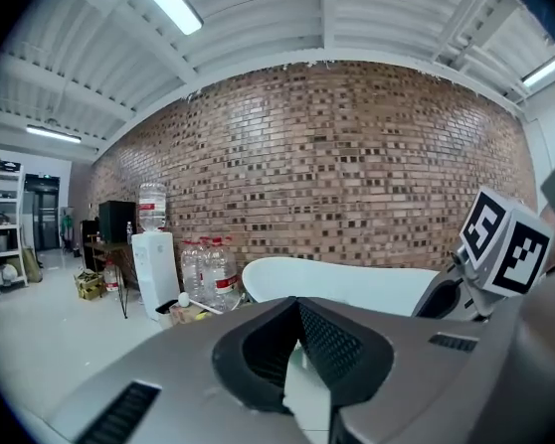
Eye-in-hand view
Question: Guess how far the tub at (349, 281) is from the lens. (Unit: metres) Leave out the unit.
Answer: 0.928

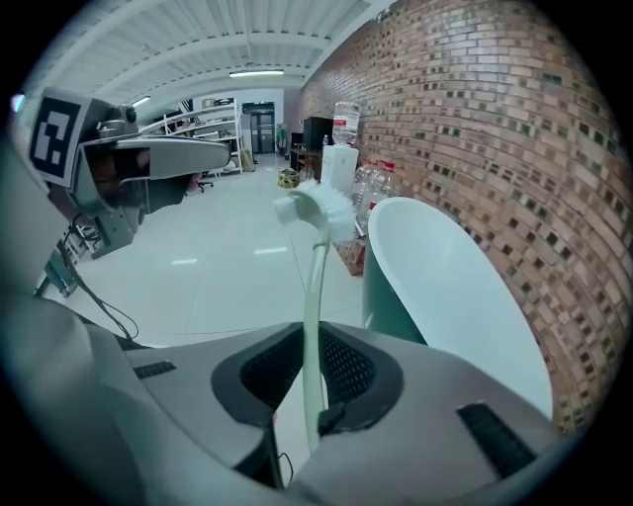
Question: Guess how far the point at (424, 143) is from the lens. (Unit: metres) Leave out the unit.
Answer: 0.728

